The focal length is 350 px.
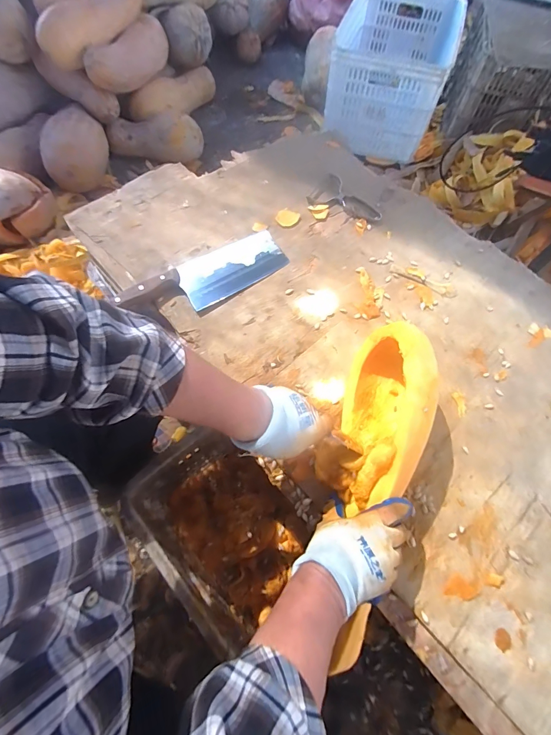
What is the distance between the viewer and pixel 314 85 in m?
1.354

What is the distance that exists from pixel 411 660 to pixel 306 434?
0.602m

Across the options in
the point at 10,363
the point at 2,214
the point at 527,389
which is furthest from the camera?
the point at 2,214

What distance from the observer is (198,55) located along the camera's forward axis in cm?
126.7

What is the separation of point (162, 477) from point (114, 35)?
1339 millimetres

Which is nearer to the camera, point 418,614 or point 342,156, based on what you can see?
point 418,614

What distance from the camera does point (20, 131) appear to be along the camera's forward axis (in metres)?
1.105

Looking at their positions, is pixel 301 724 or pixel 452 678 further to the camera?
pixel 452 678

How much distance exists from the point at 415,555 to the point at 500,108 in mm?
1488

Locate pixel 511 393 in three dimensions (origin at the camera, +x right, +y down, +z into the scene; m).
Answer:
(0.389, 0.043, 0.579)

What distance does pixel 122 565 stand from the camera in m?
0.290

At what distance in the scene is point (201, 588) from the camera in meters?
0.537

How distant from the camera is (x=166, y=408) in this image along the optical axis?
1.100ft

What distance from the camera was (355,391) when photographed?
519 mm

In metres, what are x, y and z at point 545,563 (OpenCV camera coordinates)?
(0.367, 0.266, 0.477)

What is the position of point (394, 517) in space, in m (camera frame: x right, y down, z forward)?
(0.137, 0.173, 0.405)

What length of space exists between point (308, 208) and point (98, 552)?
0.668m

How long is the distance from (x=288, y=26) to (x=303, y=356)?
73.40 inches

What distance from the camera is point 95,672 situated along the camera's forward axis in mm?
223

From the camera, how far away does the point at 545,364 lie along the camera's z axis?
60.9cm

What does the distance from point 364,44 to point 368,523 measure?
1.836 meters

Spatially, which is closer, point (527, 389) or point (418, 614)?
point (418, 614)

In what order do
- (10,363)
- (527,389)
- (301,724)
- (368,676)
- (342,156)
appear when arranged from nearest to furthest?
(10,363) → (301,724) → (527,389) → (368,676) → (342,156)
